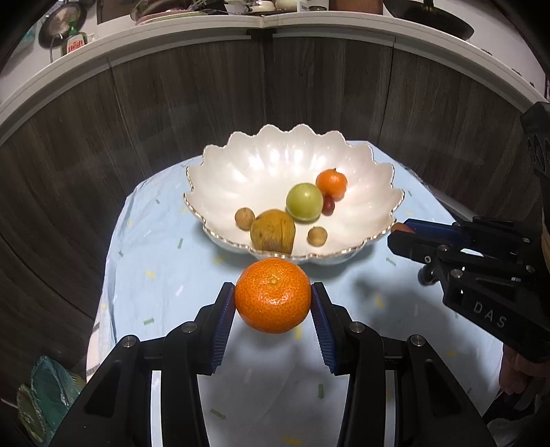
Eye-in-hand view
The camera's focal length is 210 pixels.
How much farther off is the spot at (196, 79) than the spot at (321, 185)? (Unit: centimeters) 10.0
How much farther off is the spot at (272, 61) than the spot at (261, 177)? (Unit: centimeters) 13.2
How much farther off is the spot at (162, 139) than the spot at (440, 232)? (Unit: centimeters) 30.3
What's the range from the camera to the spot at (221, 217)? (Unit: centimeters) 26.3
